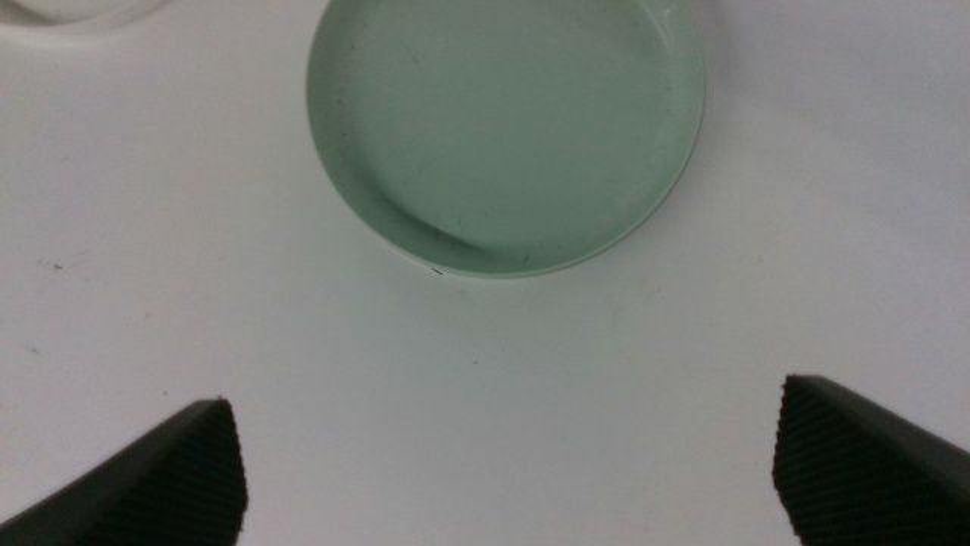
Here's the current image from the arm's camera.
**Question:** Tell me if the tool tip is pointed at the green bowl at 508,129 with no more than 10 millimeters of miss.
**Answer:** no

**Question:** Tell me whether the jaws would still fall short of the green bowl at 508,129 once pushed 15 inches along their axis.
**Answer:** no

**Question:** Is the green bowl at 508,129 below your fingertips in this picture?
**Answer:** no

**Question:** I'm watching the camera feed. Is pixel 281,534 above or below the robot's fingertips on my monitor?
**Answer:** below

